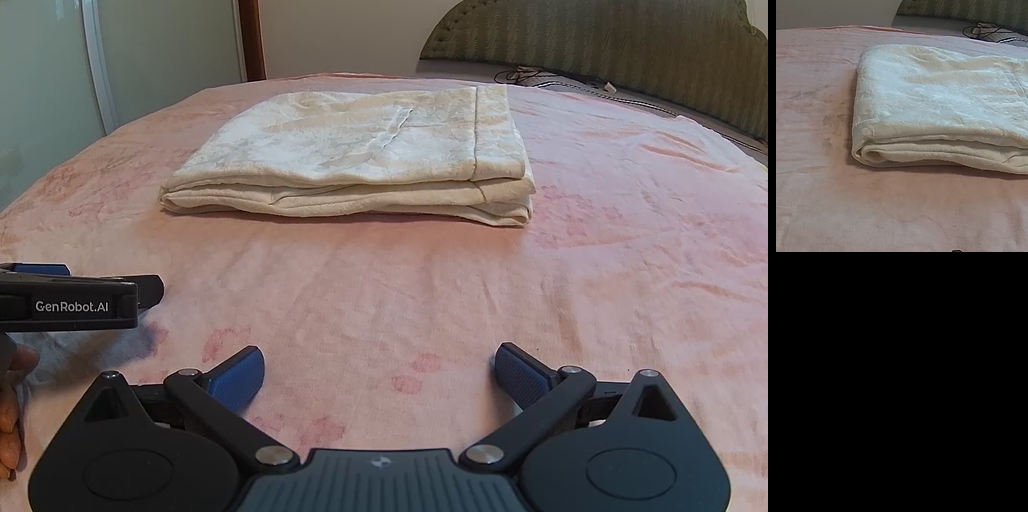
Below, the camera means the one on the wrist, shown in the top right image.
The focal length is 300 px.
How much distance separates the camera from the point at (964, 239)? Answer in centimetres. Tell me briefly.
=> Looking through the camera, the point at (964, 239) is about 15.1 centimetres away.
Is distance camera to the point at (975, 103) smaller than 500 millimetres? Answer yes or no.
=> Yes
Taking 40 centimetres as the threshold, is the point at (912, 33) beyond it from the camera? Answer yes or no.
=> Yes
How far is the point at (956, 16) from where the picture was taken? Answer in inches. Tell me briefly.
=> Along the camera's viewing axis, the point at (956, 16) is 53.0 inches out.
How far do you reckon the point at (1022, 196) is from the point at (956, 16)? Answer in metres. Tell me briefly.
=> The Euclidean distance from the point at (1022, 196) to the point at (956, 16) measures 1.305 metres.
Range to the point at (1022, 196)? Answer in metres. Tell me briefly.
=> The depth of the point at (1022, 196) is 0.190 metres.
